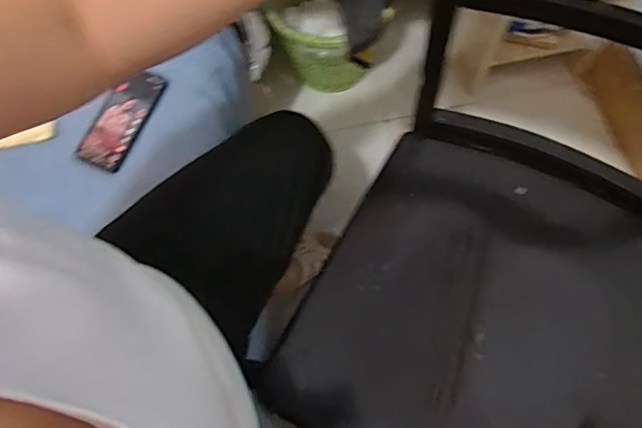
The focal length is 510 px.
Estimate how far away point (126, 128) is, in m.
0.694
